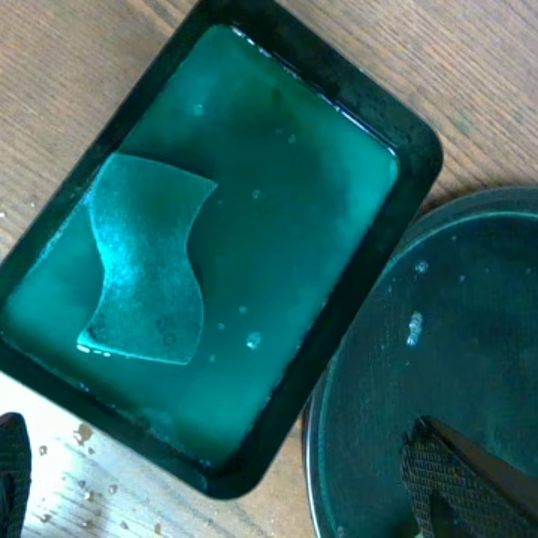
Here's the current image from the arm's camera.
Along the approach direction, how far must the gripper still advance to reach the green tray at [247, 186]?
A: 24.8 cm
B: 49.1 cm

A

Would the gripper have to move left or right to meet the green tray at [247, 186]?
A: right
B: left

A

